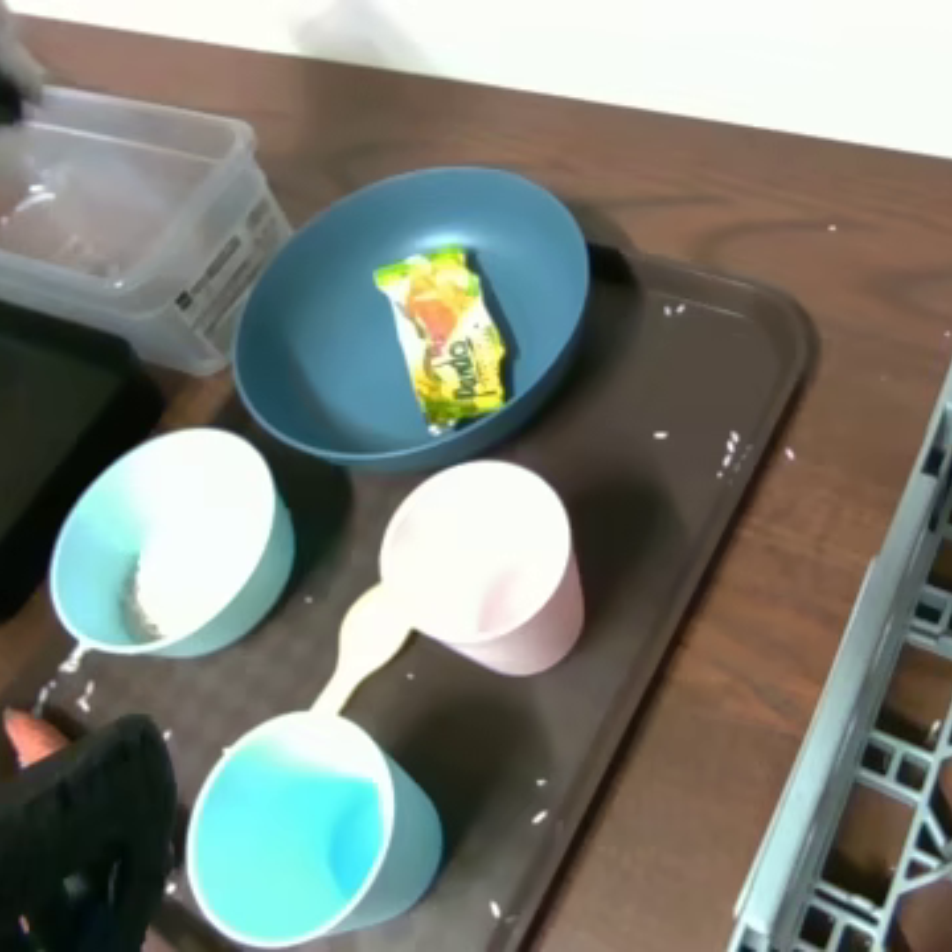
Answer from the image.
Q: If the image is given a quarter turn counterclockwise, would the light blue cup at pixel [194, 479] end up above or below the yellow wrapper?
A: Below
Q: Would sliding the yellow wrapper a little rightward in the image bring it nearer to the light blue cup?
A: No
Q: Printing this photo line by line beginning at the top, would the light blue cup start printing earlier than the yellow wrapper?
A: No
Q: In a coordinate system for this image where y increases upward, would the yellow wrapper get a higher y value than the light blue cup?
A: Yes
